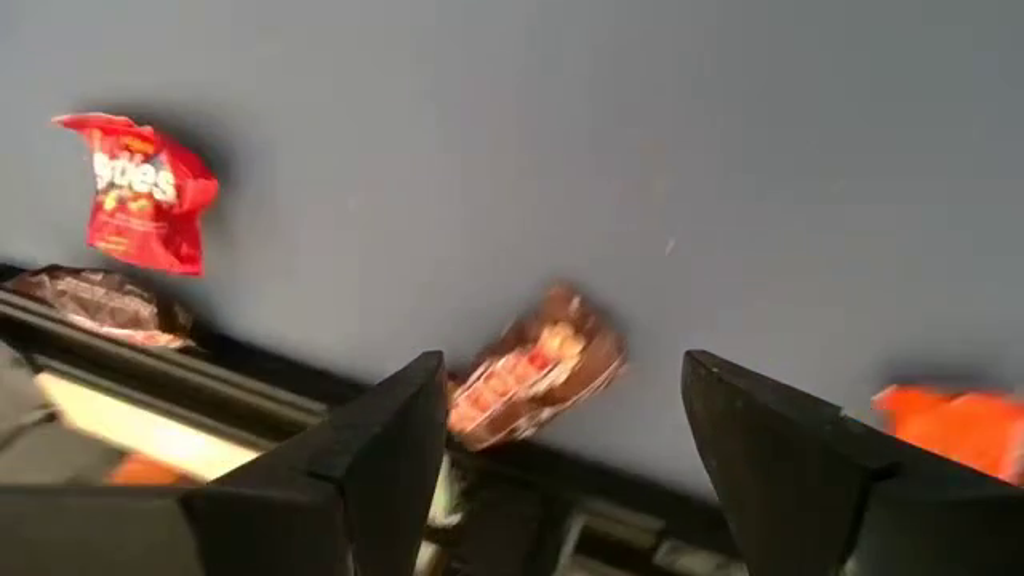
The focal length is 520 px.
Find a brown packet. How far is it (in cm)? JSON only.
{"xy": [533, 364], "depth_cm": 18.7}
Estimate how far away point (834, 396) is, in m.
0.177
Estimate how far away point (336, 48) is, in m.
0.160
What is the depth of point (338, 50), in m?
0.160
